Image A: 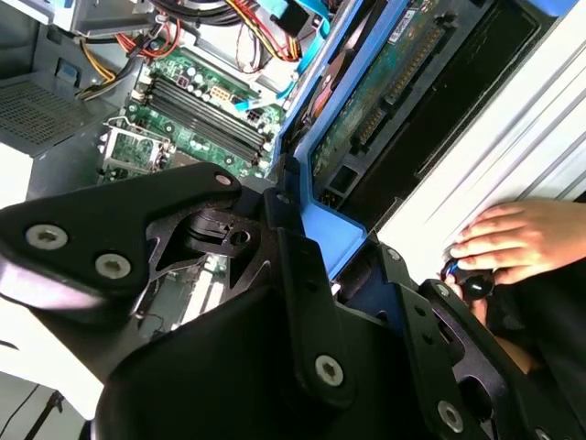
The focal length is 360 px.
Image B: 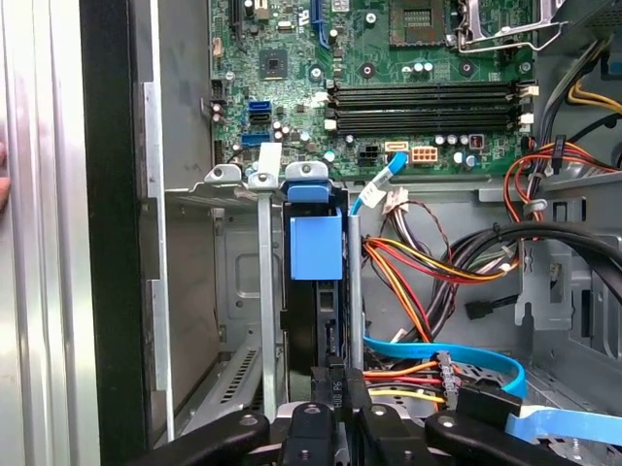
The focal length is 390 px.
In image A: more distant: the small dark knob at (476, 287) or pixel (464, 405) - the small dark knob at (476, 287)
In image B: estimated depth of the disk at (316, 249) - 0.159 metres
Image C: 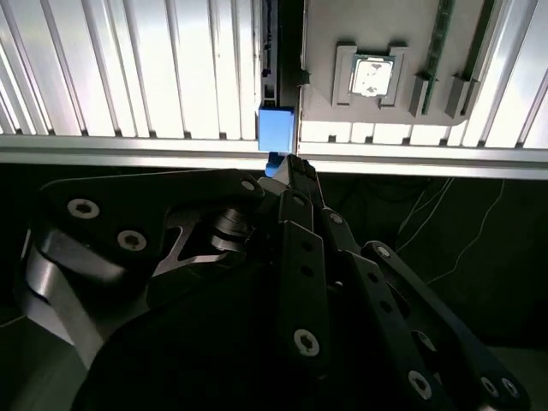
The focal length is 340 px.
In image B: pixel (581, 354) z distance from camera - 0.244 metres
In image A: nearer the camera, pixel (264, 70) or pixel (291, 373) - pixel (291, 373)
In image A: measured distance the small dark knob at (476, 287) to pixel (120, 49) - 0.500 metres
